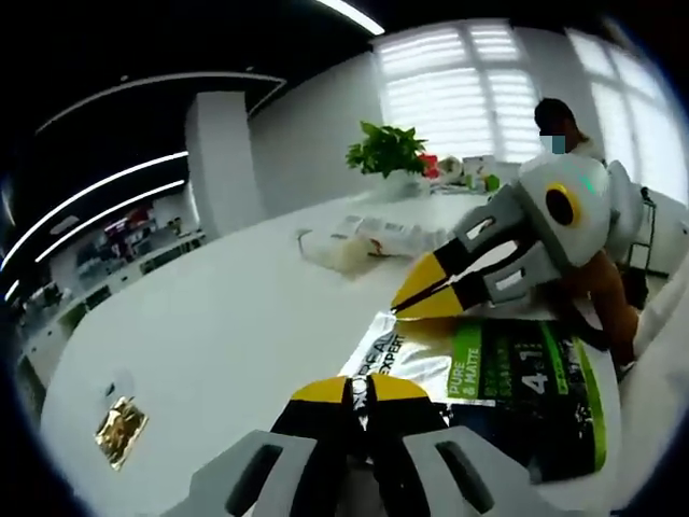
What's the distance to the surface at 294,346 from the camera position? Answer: About 16.5cm.
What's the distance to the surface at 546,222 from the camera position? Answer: About 11.1cm.
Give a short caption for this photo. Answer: Robot grippers handling a package on a table
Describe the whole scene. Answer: Two grippers with yellow and black tips are working over a white table in a bright office-like room, at a flat silver, black and green package. A small shiny gold packet and some pale packaged items also lie on the table, with a leafy plant further back. A person stands by the windows, which have white blinds.
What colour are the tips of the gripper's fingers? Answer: Yellow and black
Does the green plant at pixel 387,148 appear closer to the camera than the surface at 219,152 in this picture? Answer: Yes.
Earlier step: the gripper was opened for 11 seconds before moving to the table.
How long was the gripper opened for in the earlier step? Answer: 11 seconds
